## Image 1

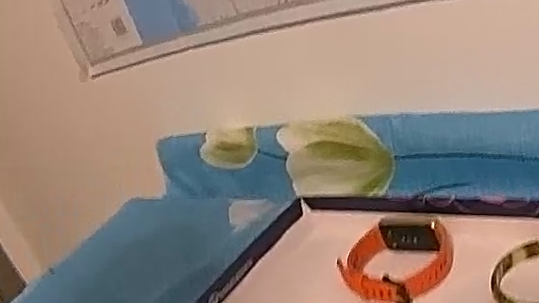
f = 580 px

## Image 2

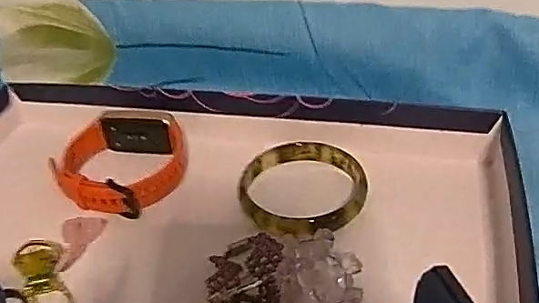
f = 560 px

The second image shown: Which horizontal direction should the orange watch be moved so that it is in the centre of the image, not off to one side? right
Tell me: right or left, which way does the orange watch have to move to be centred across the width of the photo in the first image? left
